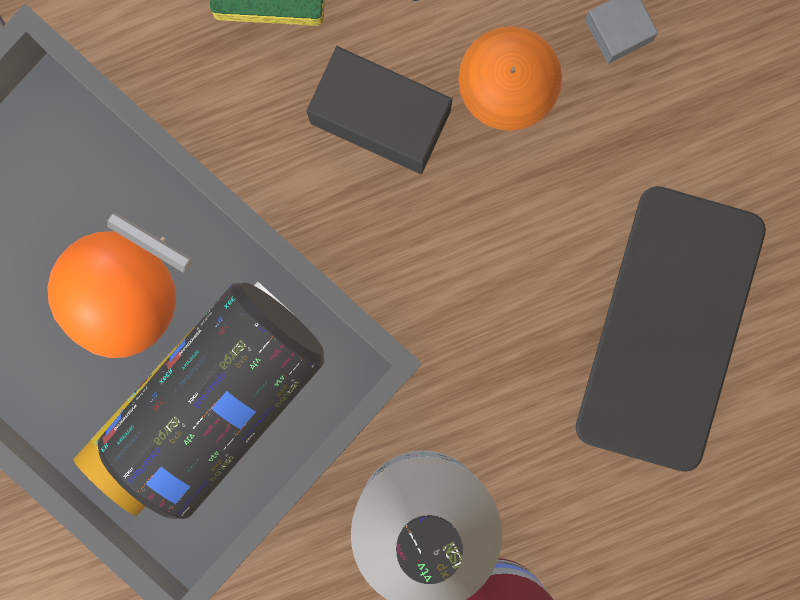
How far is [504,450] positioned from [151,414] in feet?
0.747

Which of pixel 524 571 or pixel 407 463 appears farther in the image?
pixel 524 571

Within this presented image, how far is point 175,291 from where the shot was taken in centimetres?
122.7

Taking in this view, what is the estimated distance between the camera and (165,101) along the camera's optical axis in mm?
1269

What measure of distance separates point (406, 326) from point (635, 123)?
18.2 cm

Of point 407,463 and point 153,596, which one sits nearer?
point 407,463

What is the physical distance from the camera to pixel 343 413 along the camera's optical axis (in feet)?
4.125

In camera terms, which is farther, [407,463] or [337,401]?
[337,401]

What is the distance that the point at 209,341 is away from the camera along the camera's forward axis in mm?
1139

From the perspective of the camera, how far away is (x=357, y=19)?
1271mm

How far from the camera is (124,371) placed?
4.129ft

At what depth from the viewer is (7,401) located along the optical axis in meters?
1.258

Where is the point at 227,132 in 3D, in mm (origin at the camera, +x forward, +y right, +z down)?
(1268, -102, -99)

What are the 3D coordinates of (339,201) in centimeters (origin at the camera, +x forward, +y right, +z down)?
(126.6, -3.6, -5.8)

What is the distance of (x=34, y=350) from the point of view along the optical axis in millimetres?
1259

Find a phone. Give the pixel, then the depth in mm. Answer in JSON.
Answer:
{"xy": [670, 328], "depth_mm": 1254}

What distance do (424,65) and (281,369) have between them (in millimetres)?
235

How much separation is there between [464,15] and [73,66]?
0.237 metres
